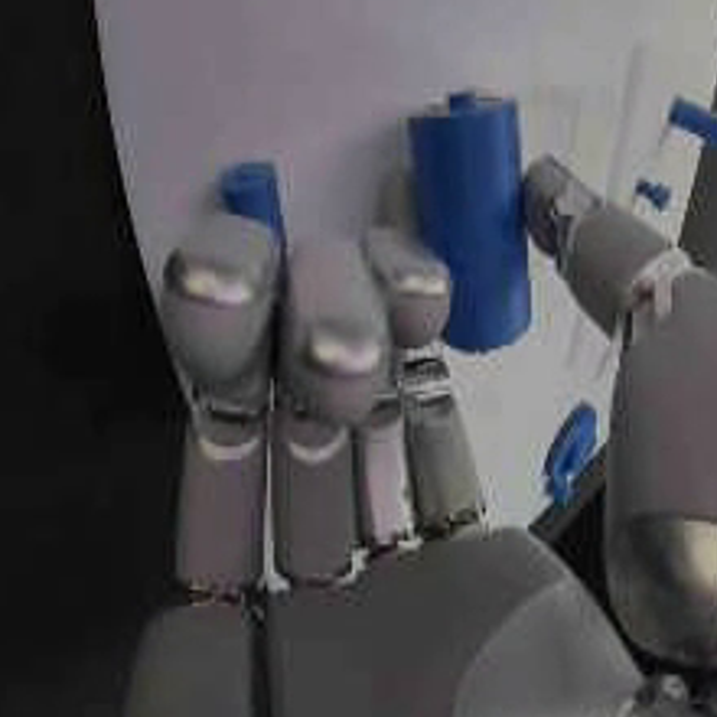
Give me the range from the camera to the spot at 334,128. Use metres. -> 0.120 metres
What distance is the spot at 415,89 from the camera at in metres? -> 0.125 metres
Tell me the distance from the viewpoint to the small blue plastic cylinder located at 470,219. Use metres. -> 0.117 metres
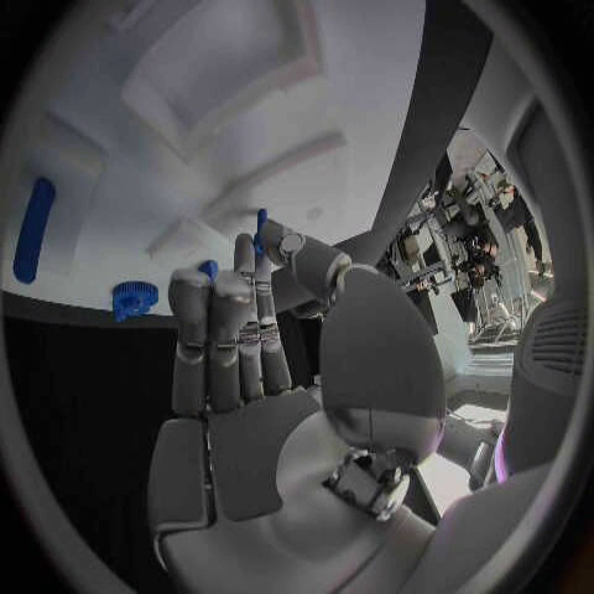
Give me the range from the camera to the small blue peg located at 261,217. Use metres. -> 0.118 metres
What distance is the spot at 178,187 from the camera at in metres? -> 0.082 metres
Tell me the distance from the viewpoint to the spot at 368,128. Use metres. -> 0.084 metres
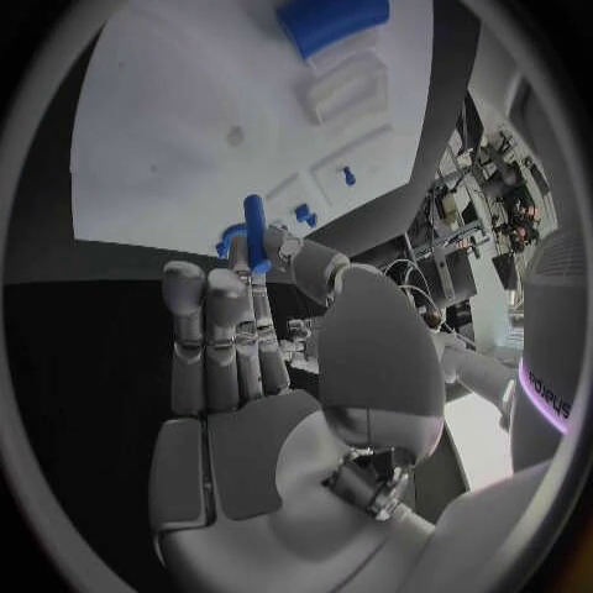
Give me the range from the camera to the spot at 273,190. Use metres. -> 0.200 metres
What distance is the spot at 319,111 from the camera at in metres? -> 0.114 metres
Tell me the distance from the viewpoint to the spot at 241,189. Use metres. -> 0.178 metres
